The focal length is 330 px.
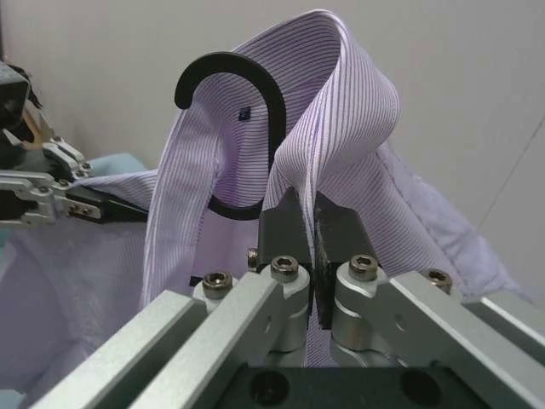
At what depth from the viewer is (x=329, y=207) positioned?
0.523 feet

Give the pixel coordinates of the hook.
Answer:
(248,77)
